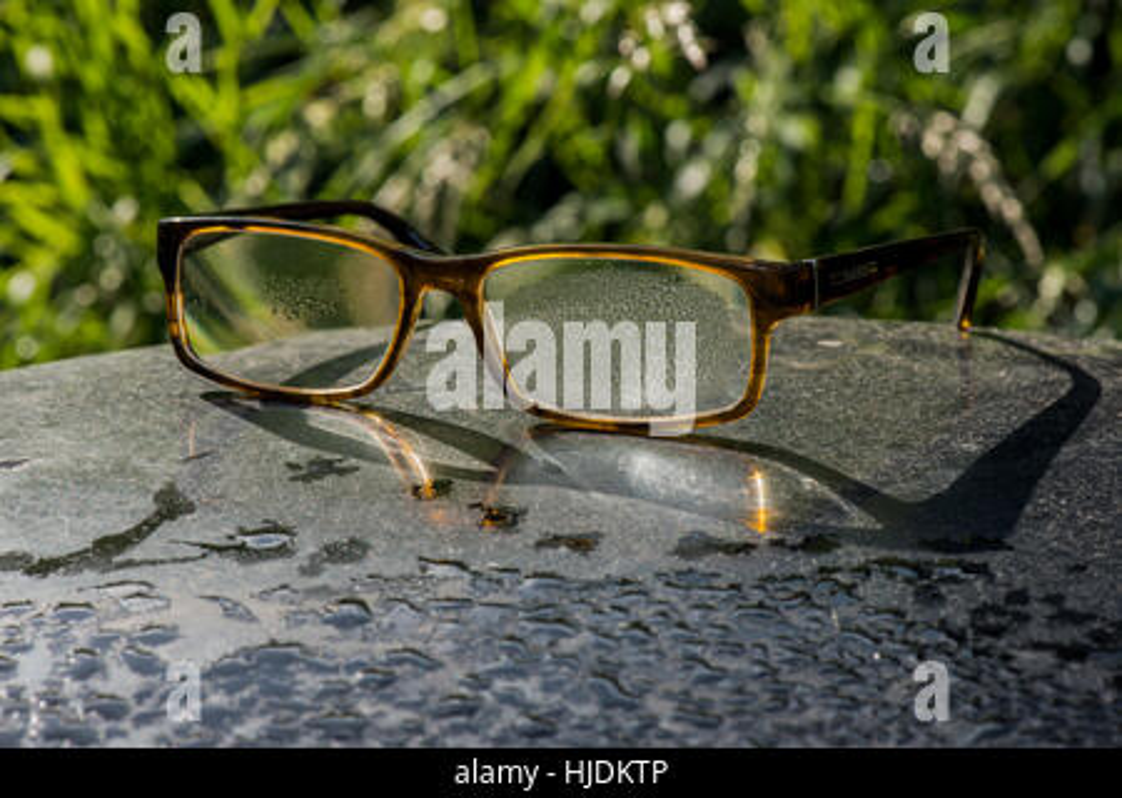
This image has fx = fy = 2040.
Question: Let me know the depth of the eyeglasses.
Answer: 39.7 cm

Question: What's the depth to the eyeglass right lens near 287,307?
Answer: 43.3 cm

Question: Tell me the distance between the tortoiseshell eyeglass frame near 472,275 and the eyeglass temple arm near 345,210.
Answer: 8.9 cm

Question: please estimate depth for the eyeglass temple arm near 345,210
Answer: 47.7 cm

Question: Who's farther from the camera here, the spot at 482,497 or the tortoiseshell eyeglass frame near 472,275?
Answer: The tortoiseshell eyeglass frame near 472,275

